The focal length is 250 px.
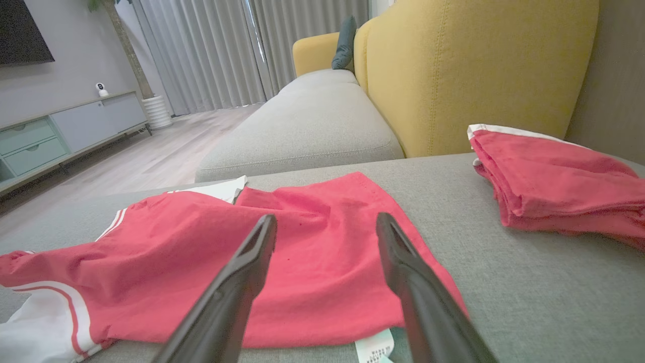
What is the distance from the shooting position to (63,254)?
22.0cm

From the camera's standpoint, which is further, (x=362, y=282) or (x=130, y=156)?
(x=130, y=156)

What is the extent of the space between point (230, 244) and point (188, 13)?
4143 mm

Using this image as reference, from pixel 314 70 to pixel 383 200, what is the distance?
2694 mm

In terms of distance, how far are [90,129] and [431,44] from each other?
280.7 cm

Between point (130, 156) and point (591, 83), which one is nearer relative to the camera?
point (591, 83)

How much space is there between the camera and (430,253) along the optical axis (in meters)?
0.211

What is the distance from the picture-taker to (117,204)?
1.408ft

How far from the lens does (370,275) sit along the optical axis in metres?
0.195

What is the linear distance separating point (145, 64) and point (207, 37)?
89.0 cm

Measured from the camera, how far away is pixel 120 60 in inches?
111.42

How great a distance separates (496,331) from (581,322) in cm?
5.6

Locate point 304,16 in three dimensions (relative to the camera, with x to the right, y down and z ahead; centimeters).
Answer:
(-23.3, -235.8, 310.9)

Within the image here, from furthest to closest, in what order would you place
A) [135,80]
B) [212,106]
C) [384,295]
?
[212,106]
[135,80]
[384,295]

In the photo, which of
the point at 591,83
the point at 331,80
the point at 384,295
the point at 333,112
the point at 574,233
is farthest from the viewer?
the point at 331,80

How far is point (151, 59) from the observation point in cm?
331.8

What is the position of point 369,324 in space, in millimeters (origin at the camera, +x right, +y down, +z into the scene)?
(32, 83, 167)

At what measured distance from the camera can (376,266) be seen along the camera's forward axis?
199 millimetres

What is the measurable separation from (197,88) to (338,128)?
148.86 inches

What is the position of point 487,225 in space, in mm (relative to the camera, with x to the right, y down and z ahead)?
(159, 22, 237)

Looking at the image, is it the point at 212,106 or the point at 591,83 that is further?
the point at 212,106

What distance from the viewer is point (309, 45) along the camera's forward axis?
2.478 meters

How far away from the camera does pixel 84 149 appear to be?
2040mm
